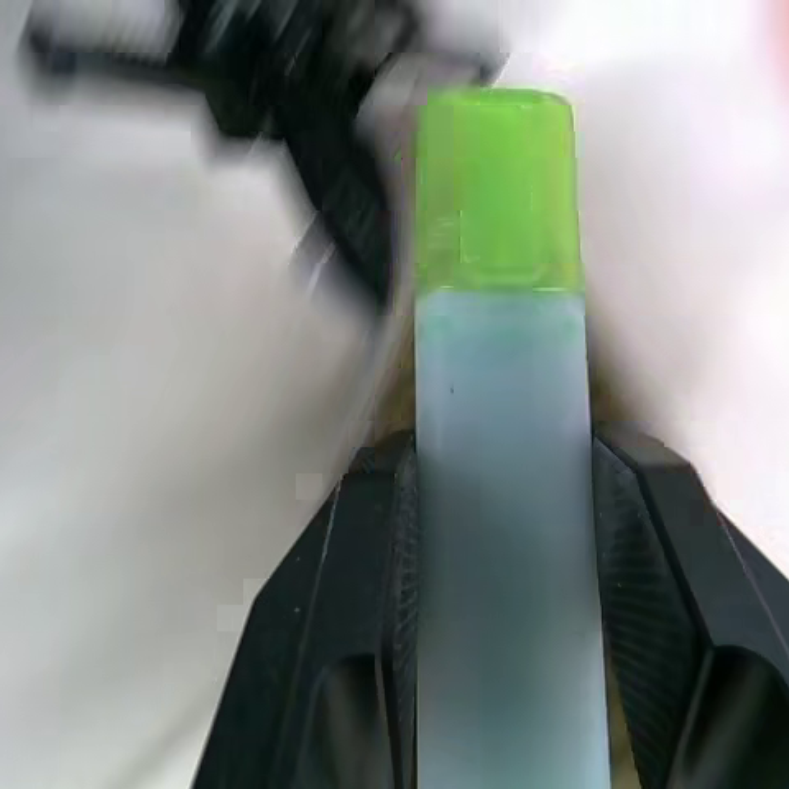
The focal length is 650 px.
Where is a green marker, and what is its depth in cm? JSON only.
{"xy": [510, 658], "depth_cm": 8.2}
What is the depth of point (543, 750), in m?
0.081
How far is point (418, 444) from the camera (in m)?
0.089
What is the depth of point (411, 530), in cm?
8.0
